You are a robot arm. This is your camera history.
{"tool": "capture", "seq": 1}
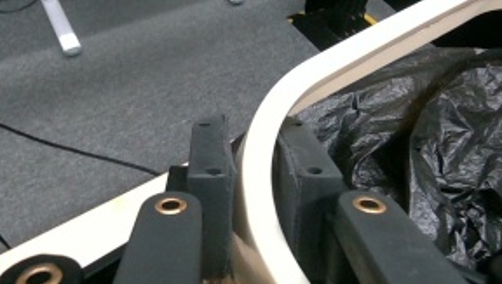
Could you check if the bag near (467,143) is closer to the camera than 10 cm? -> No
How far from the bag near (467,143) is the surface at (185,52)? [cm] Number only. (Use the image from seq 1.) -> 138.5
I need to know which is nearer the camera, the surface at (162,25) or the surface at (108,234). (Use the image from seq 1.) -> surface at (108,234)
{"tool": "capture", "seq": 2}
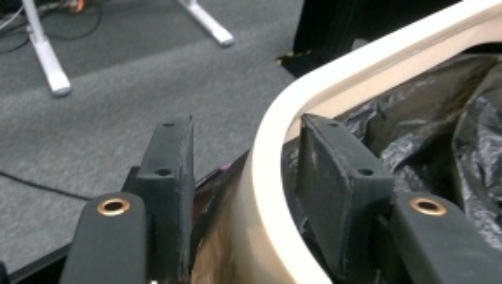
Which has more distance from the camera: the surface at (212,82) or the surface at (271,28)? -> surface at (271,28)
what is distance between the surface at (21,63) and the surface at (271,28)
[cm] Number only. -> 112.7
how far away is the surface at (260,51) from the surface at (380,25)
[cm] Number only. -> 50.1
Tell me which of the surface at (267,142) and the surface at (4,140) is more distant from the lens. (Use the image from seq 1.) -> surface at (4,140)
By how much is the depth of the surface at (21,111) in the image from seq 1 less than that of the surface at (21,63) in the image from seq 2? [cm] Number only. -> 24.2
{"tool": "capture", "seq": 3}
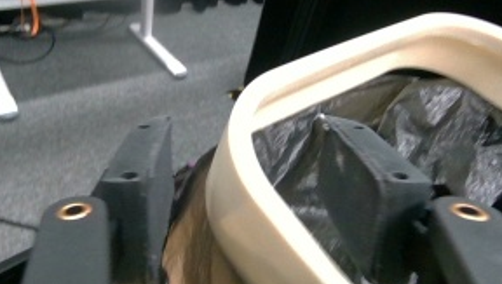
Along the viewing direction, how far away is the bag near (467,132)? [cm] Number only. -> 18.3
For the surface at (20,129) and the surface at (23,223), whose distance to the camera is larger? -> surface at (20,129)
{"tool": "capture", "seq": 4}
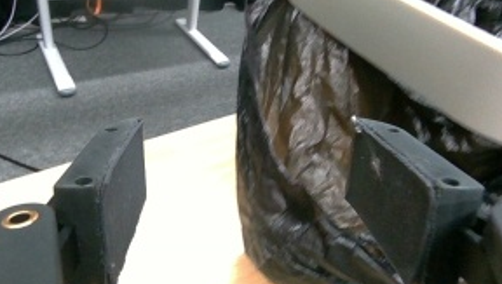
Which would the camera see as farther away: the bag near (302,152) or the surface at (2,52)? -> surface at (2,52)
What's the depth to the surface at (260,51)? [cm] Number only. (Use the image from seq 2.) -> 169.7
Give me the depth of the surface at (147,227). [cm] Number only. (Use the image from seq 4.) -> 39.9
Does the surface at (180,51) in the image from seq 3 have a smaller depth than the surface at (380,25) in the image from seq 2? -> No
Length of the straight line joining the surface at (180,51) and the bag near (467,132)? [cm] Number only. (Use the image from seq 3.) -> 182.9
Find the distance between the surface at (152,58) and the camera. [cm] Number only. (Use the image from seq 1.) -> 141.3
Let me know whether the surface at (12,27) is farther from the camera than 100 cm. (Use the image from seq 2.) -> Yes
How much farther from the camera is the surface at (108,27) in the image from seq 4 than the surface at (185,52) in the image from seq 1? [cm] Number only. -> 46.6
